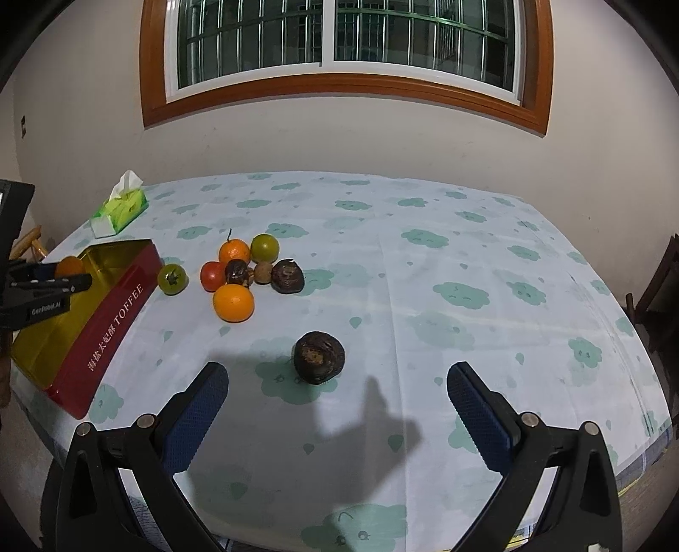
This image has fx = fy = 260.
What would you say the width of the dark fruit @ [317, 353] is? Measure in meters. 0.039 m.
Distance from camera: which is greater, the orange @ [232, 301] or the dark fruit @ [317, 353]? The orange.
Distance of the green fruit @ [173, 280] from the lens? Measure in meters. 0.253 m.
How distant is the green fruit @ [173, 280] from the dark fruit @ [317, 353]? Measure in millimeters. 190 mm.
